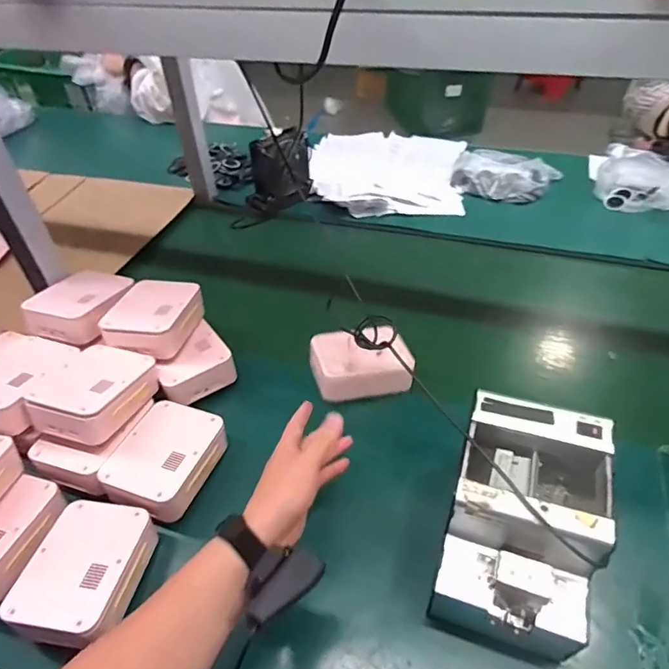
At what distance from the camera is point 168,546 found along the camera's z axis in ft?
1.79

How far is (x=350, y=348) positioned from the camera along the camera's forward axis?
0.66 m

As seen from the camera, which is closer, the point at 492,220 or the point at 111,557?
the point at 111,557

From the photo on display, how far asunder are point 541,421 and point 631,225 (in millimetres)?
715

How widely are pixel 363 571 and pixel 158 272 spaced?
2.247 feet

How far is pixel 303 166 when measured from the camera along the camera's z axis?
1.05 m

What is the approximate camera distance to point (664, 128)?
1.07 m

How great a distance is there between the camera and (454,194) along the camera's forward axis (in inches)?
41.32

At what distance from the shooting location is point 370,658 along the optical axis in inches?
17.86

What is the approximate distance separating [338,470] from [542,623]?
0.755ft

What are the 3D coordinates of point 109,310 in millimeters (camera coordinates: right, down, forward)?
(-307, -33, 669)

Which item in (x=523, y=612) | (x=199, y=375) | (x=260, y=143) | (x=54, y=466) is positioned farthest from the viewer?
(x=260, y=143)

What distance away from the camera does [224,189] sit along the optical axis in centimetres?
109.4

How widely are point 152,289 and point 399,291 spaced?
501mm

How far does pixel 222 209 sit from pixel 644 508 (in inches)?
36.20

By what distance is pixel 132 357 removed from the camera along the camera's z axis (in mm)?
638

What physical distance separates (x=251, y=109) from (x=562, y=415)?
139.8 centimetres

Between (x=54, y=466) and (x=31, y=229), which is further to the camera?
(x=31, y=229)

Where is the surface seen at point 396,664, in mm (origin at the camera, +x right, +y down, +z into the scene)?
(57, 306, 449)

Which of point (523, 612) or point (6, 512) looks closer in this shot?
point (523, 612)

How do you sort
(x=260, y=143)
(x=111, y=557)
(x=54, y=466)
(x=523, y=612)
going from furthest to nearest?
(x=260, y=143), (x=54, y=466), (x=111, y=557), (x=523, y=612)

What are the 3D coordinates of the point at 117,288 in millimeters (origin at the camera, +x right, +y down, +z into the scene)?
(-306, -65, 692)

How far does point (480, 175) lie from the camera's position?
104.5 centimetres
